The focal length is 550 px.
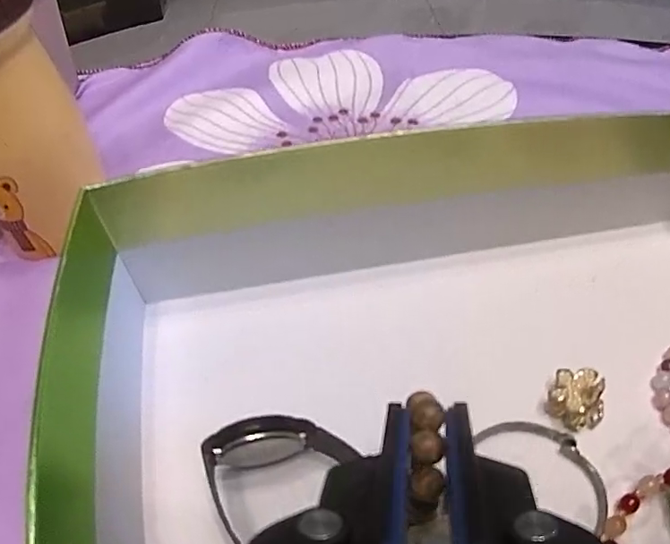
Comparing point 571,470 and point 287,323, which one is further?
point 287,323

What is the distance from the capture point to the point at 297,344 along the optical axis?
0.223m

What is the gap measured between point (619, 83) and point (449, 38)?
0.426 ft

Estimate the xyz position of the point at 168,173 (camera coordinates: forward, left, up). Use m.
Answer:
(0.187, 0.060, 0.035)

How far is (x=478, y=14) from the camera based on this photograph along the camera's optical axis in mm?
1339

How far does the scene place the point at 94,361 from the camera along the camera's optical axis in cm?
17.5

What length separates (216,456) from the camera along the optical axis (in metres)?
0.169

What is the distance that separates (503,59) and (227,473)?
1.057 ft

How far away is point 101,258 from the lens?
195 mm

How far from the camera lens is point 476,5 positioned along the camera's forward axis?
137.4 centimetres

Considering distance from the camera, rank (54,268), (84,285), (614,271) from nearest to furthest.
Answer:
(84,285), (614,271), (54,268)

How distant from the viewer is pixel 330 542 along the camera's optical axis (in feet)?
0.249

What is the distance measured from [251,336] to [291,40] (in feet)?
4.045

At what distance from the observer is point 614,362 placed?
204 mm

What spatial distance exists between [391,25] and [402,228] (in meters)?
1.255

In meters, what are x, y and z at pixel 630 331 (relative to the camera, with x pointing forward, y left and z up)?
(0.212, -0.126, -0.026)

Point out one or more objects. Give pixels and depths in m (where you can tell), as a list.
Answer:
- silver bangle (568, 454)
- brown wooden bead bracelet (426, 436)
- green-rimmed box (66, 284): 0.164 m
- dark watch (263, 454): 0.178 m
- cream bear-print bottle (8, 131): 0.217 m

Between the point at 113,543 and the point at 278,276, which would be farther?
the point at 278,276
